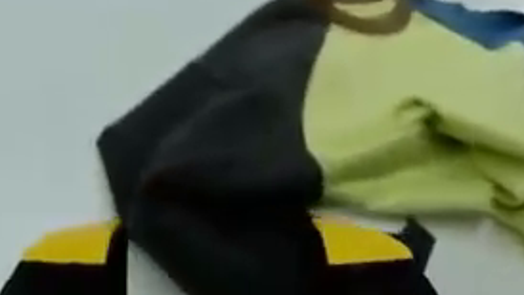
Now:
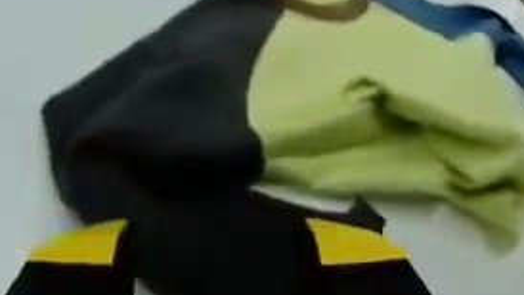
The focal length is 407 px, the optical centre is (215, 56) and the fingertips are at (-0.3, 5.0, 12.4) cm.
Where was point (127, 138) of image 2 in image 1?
[194, 173]
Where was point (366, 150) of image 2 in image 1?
[416, 170]
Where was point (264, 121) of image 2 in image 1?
[322, 146]
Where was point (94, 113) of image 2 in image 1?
[159, 144]
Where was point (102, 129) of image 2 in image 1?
[171, 162]
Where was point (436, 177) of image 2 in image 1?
[482, 194]
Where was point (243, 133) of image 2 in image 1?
[303, 158]
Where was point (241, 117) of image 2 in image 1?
[299, 142]
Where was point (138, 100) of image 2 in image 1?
[204, 129]
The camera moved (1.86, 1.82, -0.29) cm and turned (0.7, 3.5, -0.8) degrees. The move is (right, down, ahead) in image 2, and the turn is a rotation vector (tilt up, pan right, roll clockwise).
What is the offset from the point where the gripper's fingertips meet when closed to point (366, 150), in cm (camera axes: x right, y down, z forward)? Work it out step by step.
Same point in image 1: (416, 170)
Lens distortion: too large to triangulate
Depth ≈ 23.8 cm
Right of the camera ≈ 9.5 cm
Down from the camera ≈ 5.9 cm
From the fingertips = (right, down, depth) - fingertips = (9.5, 5.9, 23.8) - (-0.3, 5.0, 12.4) = (9.8, 0.9, 11.4) cm
Is that point where the fingertips would close? no
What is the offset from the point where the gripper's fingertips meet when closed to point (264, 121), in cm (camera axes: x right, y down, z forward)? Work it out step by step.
Same point in image 1: (322, 146)
Lens distortion: too large to triangulate
Depth ≈ 22.9 cm
Right of the camera = (x - centre x) * depth / focal length = (264 - 215) * 22.9 / 407 = 2.8 cm
Down from the camera = (y - centre y) * depth / focal length = (121 - 56) * 22.9 / 407 = 3.7 cm
From the fingertips = (right, down, depth) - fingertips = (2.8, 3.7, 22.9) - (-0.3, 5.0, 12.4) = (3.1, -1.3, 10.5) cm
Is that point where the fingertips would close? no
